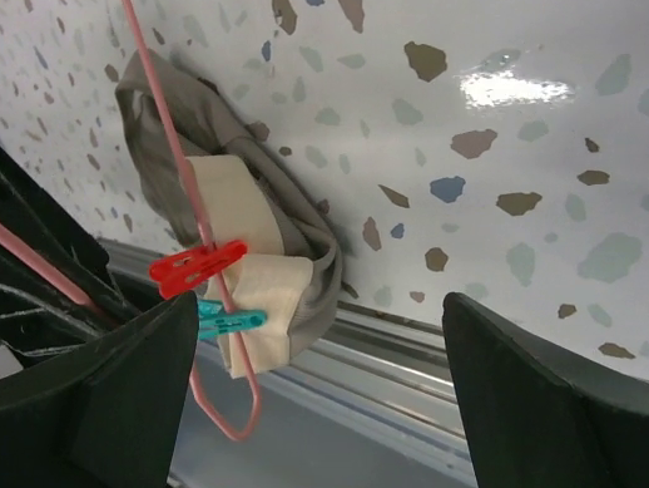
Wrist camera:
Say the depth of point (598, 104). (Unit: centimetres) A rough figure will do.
16

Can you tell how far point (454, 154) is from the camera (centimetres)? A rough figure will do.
21

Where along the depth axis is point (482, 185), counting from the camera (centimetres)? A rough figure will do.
21

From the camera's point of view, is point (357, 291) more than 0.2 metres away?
yes

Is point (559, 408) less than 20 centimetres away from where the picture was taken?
yes

